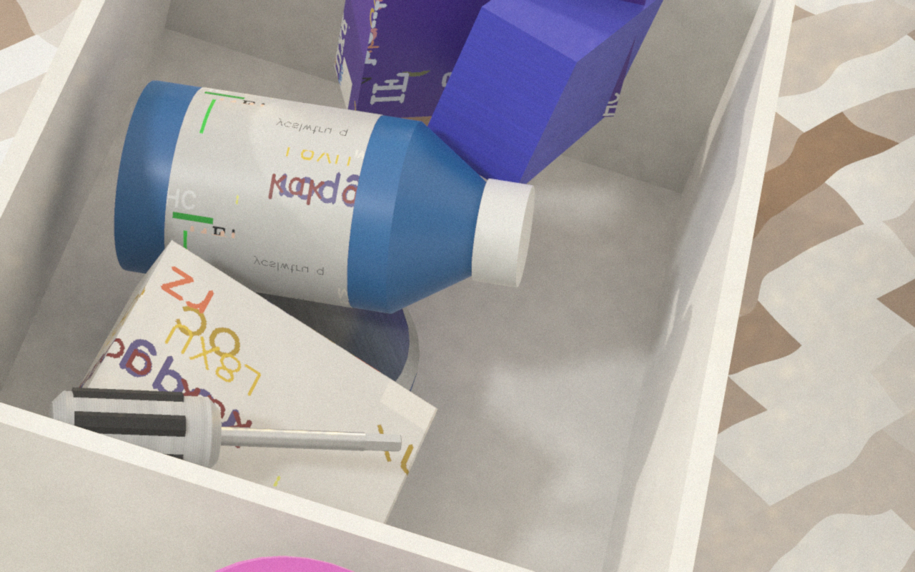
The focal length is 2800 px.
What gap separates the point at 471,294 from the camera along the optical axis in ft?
2.994

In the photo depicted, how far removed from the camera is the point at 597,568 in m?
0.844

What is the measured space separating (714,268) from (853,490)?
130 mm

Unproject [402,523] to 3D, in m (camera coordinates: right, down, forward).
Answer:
(-0.016, 0.071, 0.838)

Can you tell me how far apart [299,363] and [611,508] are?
130 mm

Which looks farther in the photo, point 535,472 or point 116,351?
point 535,472

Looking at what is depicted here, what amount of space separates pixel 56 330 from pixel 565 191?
19.4 cm

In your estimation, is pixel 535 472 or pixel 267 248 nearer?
pixel 267 248

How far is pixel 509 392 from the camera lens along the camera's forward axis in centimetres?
88.6

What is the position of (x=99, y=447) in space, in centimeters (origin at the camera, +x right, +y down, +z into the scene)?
(-8.7, 3.9, 67.7)

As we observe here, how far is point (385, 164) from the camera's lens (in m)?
0.793

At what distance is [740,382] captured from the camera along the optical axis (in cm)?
91.9

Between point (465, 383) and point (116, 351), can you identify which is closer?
point (116, 351)

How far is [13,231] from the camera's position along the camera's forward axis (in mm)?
755

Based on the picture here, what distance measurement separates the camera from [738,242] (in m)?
0.783

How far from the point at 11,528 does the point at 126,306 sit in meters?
0.110

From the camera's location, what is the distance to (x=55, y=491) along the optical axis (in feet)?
2.258
